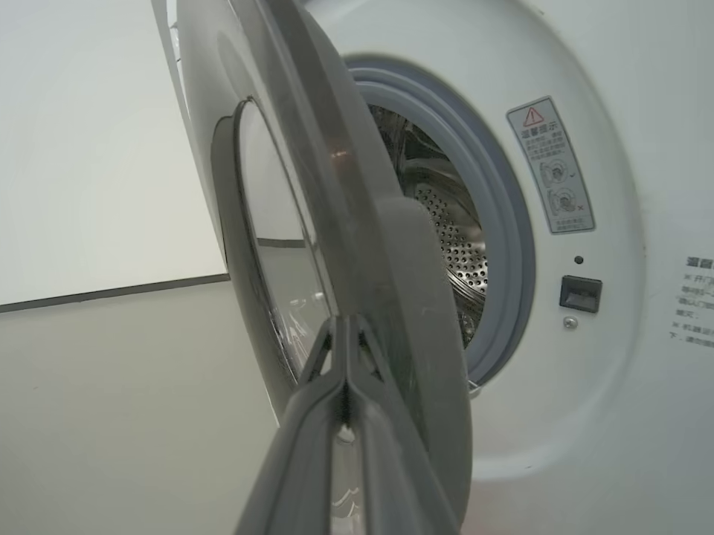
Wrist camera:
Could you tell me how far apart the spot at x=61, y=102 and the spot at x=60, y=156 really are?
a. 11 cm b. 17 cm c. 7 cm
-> b. 17 cm
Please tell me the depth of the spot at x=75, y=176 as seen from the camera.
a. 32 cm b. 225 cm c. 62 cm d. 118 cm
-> d. 118 cm
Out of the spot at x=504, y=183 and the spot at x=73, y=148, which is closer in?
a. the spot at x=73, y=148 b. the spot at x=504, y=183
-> b. the spot at x=504, y=183
